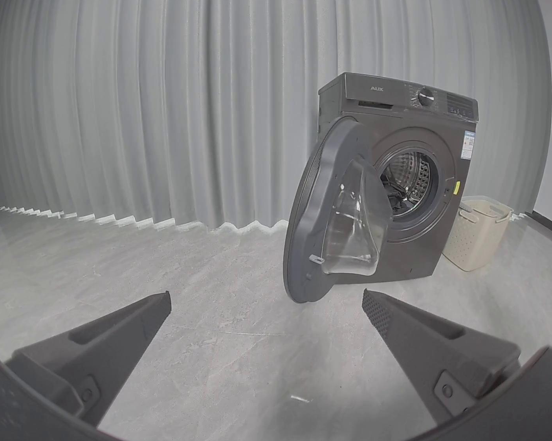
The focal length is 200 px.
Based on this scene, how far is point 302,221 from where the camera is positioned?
320mm

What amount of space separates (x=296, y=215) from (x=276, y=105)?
2.992 feet

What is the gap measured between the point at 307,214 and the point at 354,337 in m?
0.600

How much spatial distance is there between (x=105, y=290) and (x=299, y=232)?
977mm

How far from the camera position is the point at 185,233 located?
124.1 cm

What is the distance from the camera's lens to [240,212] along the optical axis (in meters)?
1.264

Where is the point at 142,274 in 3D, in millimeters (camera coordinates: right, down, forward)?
(-649, 283, 884)

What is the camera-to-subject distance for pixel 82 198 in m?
1.191

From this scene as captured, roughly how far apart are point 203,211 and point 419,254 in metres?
1.207

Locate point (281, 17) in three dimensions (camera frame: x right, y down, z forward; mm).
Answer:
(48, -1071, 760)

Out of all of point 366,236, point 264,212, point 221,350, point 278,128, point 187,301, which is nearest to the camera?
point 366,236

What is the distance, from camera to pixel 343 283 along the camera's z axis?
2.912 feet

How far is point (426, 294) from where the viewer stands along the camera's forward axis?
0.807 metres

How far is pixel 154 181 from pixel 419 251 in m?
1.500

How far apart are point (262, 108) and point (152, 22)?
33.57 inches

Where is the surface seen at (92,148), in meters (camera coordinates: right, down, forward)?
(-1.258, -0.455, 1.019)

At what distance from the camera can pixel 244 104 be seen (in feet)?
3.232

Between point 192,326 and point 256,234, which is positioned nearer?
point 192,326

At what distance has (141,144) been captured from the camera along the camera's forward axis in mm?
1029

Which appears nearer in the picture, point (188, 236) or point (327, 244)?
point (327, 244)

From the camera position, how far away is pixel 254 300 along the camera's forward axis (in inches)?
32.23

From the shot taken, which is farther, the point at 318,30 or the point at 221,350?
the point at 318,30

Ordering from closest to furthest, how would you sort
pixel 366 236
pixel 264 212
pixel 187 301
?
pixel 366 236 → pixel 187 301 → pixel 264 212
